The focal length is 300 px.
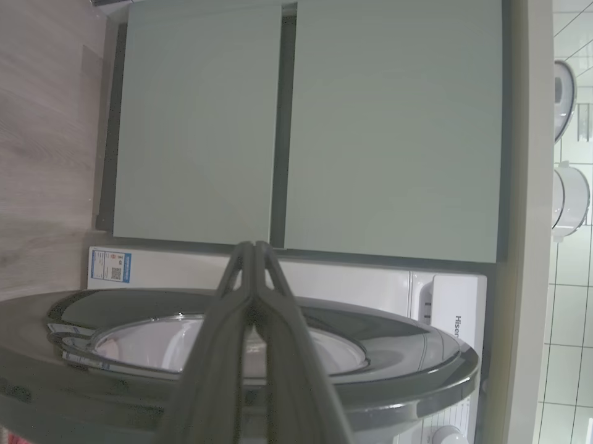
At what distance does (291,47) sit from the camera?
593 mm

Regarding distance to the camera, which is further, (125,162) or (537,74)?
(125,162)

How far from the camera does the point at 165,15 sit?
2.037 feet

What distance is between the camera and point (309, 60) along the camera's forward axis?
586 millimetres

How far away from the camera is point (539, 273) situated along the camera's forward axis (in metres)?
0.530

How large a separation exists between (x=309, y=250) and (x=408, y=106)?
0.313 meters

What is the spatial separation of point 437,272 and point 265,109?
44.4 centimetres

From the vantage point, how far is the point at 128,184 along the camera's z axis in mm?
629

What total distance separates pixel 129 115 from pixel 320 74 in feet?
1.347

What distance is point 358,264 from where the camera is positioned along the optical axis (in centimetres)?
56.7

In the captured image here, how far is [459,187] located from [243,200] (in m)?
0.393

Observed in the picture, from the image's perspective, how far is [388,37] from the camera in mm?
570

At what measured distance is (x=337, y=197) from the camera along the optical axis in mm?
578

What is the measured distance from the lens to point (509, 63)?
0.553m

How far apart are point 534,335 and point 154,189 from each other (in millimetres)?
759

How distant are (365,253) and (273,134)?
28.8 cm

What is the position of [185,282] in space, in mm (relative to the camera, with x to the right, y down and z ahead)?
(-230, 124, 601)

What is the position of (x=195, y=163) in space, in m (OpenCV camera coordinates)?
(-0.208, -0.121, 0.611)

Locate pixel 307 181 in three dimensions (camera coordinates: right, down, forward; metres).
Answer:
(0.019, -0.077, 0.585)
